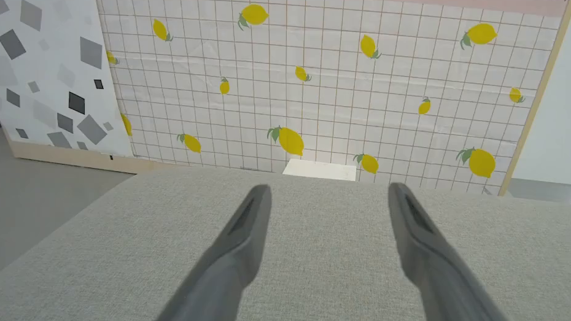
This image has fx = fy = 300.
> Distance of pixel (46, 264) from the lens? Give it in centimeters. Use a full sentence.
Pixel (46, 264) sits 30.0cm from the camera.
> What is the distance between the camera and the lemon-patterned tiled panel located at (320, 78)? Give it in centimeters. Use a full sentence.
Looking through the camera, the lemon-patterned tiled panel located at (320, 78) is about 84.0cm away.
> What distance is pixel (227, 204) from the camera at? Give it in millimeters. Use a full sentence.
Along the camera's viewing axis, pixel (227, 204) is 373mm out.
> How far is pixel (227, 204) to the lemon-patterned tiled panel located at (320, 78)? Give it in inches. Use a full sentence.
A straight line from pixel (227, 204) to the lemon-patterned tiled panel located at (320, 78) would be 22.5in long.
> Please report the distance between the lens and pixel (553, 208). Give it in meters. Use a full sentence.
The range from the camera to pixel (553, 208) is 0.365m.
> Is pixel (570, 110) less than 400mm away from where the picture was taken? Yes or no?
no
